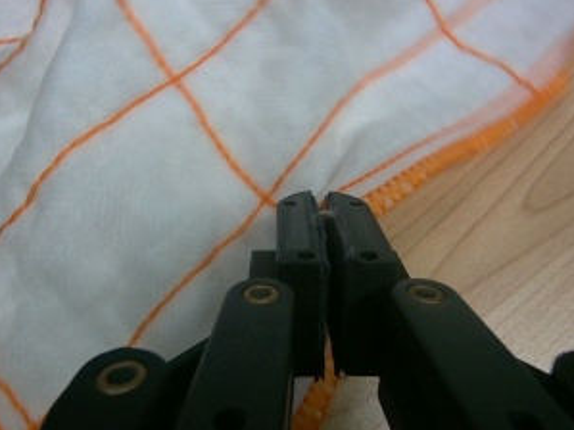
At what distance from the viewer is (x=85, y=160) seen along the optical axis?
0.103 m

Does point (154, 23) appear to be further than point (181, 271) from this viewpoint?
Yes

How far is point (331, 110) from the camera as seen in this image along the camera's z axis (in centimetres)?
12.0

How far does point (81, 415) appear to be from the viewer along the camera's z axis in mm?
51

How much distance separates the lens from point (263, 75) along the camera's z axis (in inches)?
4.95

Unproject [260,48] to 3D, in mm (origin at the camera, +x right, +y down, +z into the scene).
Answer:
(-9, -53, 132)

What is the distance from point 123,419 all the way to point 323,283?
41mm

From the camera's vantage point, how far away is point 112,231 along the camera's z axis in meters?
0.098

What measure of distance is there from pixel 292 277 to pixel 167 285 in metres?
0.035

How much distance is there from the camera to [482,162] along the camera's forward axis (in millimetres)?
131

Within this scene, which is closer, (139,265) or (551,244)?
(139,265)

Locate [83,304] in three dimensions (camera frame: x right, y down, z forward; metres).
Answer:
(-0.045, 0.020, 0.092)

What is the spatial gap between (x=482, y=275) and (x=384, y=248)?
1.99 inches

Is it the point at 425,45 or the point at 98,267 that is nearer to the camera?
the point at 98,267

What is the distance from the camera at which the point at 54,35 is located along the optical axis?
0.131m

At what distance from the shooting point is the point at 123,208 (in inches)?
3.93

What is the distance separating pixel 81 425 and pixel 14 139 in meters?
0.087

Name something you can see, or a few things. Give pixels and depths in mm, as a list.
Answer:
- cloth [164,129]: 112 mm
